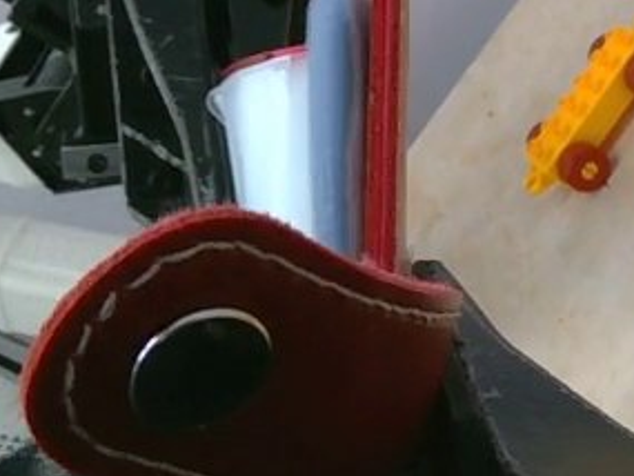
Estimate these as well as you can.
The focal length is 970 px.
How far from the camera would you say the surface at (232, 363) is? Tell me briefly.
Close to 7.3 cm.
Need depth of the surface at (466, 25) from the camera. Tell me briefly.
80.8 cm.
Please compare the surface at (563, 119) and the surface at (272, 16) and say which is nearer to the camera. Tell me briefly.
The surface at (272, 16) is closer.
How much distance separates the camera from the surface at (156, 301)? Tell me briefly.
7.0 cm.
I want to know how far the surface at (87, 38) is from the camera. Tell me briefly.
Maybe 26.9 cm.
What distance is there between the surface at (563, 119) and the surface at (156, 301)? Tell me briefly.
Somewhere around 50.8 cm.
